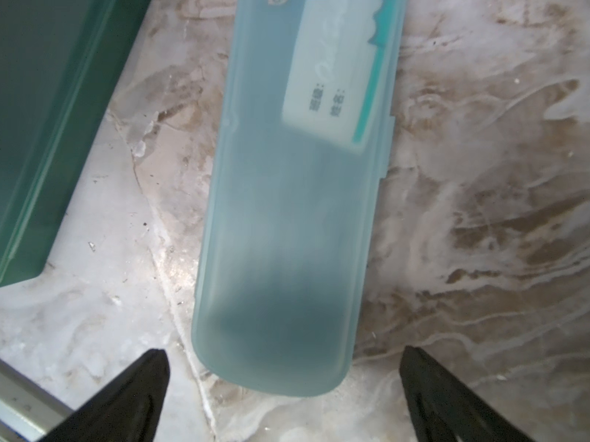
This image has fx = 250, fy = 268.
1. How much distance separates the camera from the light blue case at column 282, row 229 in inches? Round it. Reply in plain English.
The camera is 4 inches from the light blue case at column 282, row 229.
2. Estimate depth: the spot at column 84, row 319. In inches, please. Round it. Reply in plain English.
It's about 5 inches away.
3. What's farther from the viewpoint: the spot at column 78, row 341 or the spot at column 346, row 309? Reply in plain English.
That would be the spot at column 78, row 341.
